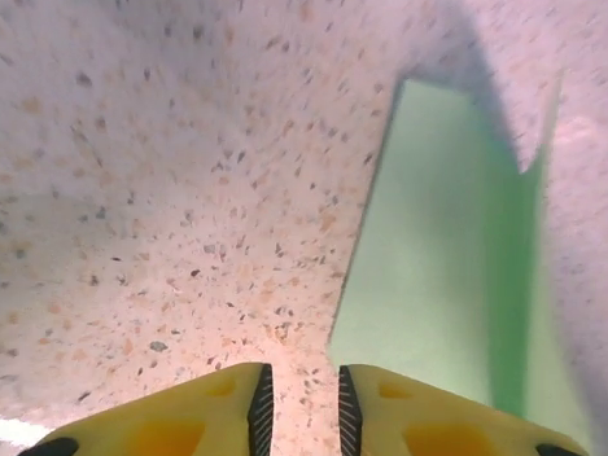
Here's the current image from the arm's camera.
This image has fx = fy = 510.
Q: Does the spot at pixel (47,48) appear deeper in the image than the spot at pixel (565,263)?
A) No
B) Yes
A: A
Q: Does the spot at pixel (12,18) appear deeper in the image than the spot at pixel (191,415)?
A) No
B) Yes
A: B
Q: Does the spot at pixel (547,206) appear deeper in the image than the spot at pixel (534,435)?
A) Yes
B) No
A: A
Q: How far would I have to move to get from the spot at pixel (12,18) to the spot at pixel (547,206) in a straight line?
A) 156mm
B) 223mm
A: B
